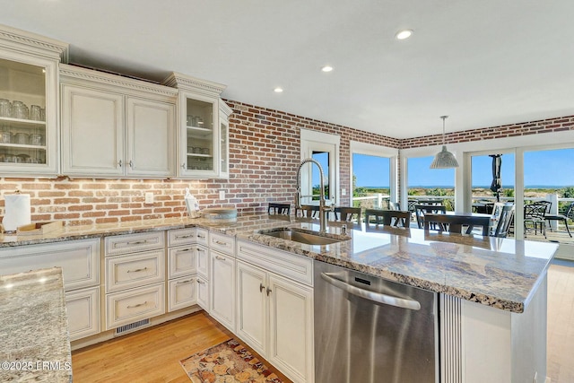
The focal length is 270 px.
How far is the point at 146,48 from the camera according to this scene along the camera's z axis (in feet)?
7.14

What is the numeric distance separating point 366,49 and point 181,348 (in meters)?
2.81

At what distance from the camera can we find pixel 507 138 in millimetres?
4730

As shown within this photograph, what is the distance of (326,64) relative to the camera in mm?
2434

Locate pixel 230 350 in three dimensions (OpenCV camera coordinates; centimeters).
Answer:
(-44, 124, 211)

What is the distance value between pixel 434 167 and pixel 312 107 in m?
2.14

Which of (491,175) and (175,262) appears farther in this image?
(491,175)

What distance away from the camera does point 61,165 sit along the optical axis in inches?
84.2

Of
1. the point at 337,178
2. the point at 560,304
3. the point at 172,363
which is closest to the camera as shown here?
the point at 172,363

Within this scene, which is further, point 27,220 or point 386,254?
point 27,220

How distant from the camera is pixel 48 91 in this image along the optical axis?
2.06 m

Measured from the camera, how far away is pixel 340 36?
78.3 inches

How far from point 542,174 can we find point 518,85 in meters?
2.67

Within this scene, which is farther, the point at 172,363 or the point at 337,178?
the point at 337,178

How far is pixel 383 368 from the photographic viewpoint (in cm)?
117

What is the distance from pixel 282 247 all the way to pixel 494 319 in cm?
99

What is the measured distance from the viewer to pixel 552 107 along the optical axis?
12.2 ft

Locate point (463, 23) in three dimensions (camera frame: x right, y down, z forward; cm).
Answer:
(120, -114, 183)

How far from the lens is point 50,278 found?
1007mm

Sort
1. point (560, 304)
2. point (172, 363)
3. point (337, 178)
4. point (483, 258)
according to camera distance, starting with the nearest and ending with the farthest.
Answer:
point (483, 258) → point (172, 363) → point (560, 304) → point (337, 178)

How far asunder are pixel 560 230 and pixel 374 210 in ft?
14.2

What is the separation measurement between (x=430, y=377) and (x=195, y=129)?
271 cm

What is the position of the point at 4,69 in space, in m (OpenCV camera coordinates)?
(-2.07, -0.89, 1.98)
